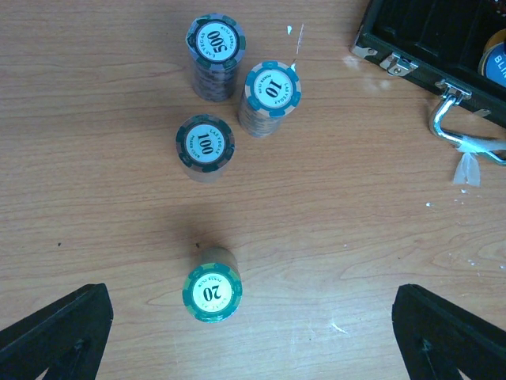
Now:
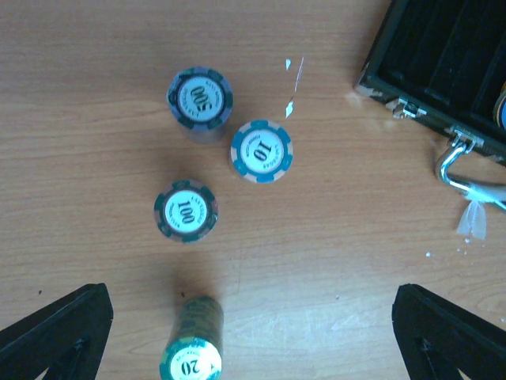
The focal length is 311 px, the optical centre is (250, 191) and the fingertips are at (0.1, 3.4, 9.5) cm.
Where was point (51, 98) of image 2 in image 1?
[71, 60]
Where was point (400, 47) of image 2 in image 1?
[391, 9]
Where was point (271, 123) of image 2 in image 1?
[280, 64]
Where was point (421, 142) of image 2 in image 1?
[414, 99]
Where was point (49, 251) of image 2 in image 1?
[68, 204]
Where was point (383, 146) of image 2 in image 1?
[380, 103]
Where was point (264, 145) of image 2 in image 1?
[275, 83]
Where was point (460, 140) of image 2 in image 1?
[450, 93]
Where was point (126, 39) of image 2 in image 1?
[141, 7]
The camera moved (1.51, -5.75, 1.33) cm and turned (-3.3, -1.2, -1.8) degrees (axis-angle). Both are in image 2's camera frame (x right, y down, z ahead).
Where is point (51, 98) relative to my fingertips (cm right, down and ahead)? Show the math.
Match in image 1: (71, 60)
Lens distortion: small
Without the rotation = (71, 60) rotated by (3.3, 1.2, 1.8) degrees = (79, 34)
Shift in y = 34 − 98 = -64 px
Pixels from centre = 34 − 191 = -157 px
Depth = (focal length × move down − pixels from centre × move ahead) / shift = (311 × (-5.75) − (-157) × 1.33) / (-64) = (-1788.25 − (-208.81)) / (-64) = -1579.44 / (-64) = 24.7 cm
Right of the camera ≈ -16.0 cm
Down from the camera ≈ -7.5 cm
Offset = (right, down, depth) − fingertips = (-16.0, -7.5, 24.7) − (0.1, 3.4, 9.5) = (-16.1, -10.9, 15.2) cm
If I closed now, would that point be between the fingertips? no
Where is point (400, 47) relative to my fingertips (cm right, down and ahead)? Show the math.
Match in image 1: (391, 9)
Lens distortion: small
Without the rotation = (391, 9) rotated by (3.3, 1.2, 1.8) degrees = (410, -13)
Shift in y = -13 − 47 = -60 px
Pixels from centre = -13 − 191 = -204 px
Depth = (focal length × move down − pixels from centre × move ahead) / shift = (311 × (-5.75) − (-204) × 1.33) / (-60) = (-1788.25 − (-271.32)) / (-60) = -1516.93 / (-60) = 25.3 cm
Right of the camera ≈ 12.4 cm
Down from the camera ≈ -11.9 cm
Offset = (right, down, depth) − fingertips = (12.4, -11.9, 25.3) − (0.1, 3.4, 9.5) = (12.3, -15.3, 15.8) cm
If I closed now, would that point be between the fingertips? no
